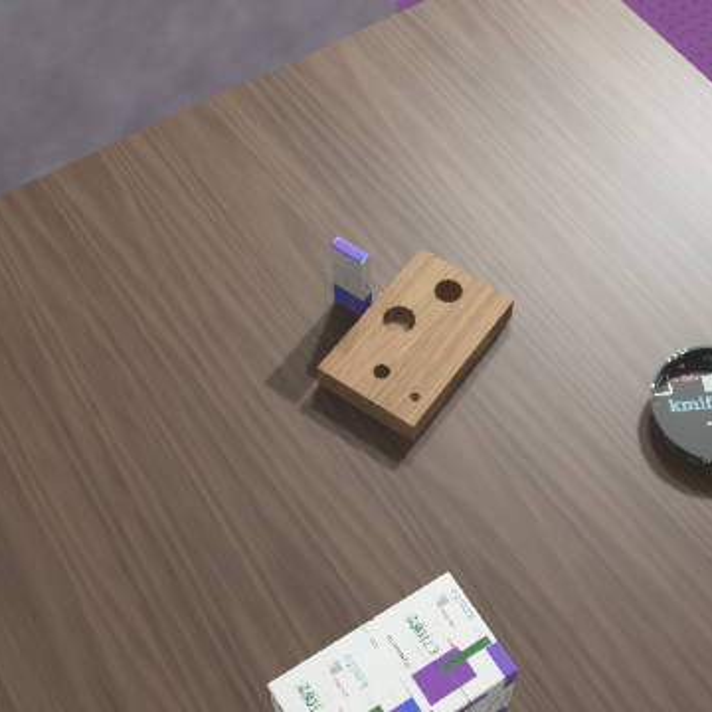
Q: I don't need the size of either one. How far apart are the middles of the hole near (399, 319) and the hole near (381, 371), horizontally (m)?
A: 0.039
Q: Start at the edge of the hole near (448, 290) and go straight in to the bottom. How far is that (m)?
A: 0.011
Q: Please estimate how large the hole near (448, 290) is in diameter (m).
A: 0.018
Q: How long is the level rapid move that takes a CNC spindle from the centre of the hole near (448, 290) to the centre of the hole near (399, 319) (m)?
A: 0.038
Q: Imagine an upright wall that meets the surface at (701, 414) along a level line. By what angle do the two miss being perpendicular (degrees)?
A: 0
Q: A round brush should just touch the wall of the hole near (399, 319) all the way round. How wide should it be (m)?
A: 0.021
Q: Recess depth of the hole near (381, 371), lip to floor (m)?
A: 0.007
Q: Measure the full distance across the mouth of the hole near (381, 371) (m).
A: 0.011
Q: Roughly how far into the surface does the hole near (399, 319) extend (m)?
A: 0.008
